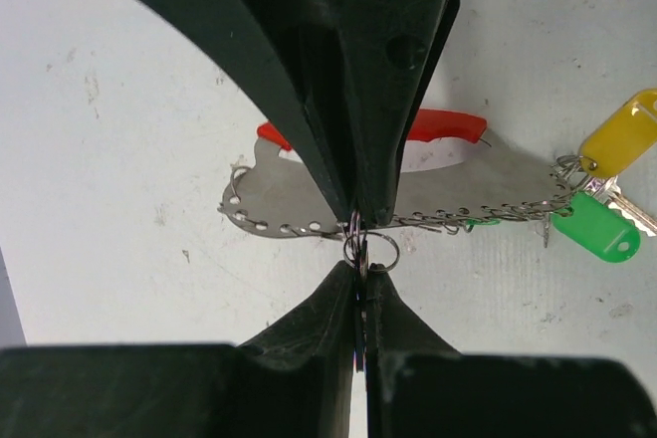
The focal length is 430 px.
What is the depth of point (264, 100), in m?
0.100
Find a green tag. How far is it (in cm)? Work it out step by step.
Location: (600, 229)
Opposite edges: (572, 210), (635, 253)
Size in pixels = sqrt((635 - 572)**2 + (253 - 210)**2) = 76 px
Real size ~ 3.8 cm
Depth = focal length * real size / size in pixels = 430 * 3.8 / 76 = 21.5 cm
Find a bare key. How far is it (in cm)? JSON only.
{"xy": [637, 214], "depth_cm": 21.2}
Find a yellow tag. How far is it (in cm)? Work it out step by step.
Location: (630, 127)
Opposite edges: (613, 114), (645, 151)
Size in pixels = sqrt((645 - 613)**2 + (151 - 114)**2) = 49 px
Real size ~ 2.3 cm
Depth = focal length * real size / size in pixels = 430 * 2.3 / 49 = 20.2 cm
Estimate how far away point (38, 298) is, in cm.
45.4
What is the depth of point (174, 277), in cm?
36.0
